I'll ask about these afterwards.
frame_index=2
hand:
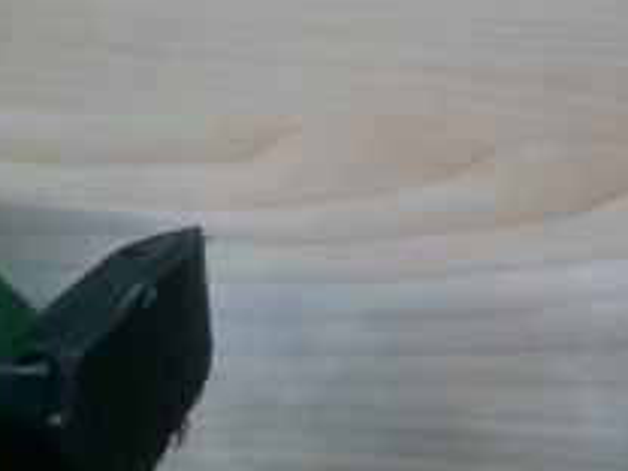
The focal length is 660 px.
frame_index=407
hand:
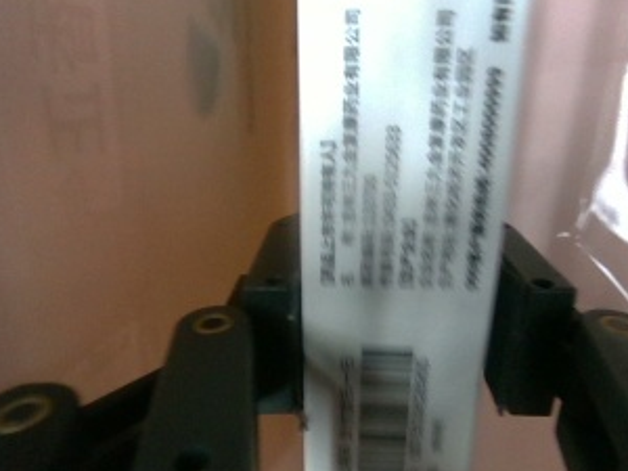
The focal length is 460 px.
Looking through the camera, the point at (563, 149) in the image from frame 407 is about 14.0 cm away.
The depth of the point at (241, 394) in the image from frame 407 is 5.9 cm.
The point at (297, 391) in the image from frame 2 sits 12.2 cm from the camera.
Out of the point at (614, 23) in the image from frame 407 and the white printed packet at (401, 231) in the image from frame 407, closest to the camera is the white printed packet at (401, 231) in the image from frame 407.
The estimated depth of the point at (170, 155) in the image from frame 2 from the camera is 16.7 cm.
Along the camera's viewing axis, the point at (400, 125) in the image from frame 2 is 15.9 cm out.
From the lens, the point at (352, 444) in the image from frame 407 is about 8.3 cm away.
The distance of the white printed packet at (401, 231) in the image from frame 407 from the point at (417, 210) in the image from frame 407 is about 0.4 cm.
